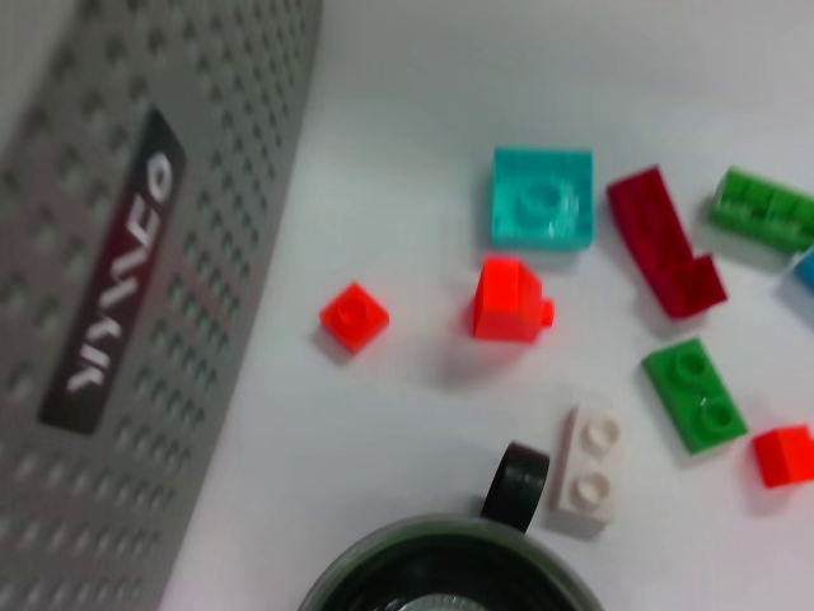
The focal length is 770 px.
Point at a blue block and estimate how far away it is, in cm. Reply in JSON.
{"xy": [541, 187], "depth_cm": 24.6}
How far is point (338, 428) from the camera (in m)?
0.229
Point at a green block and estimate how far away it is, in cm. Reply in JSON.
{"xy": [696, 400], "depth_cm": 22.2}
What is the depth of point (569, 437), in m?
0.223
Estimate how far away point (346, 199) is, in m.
0.253
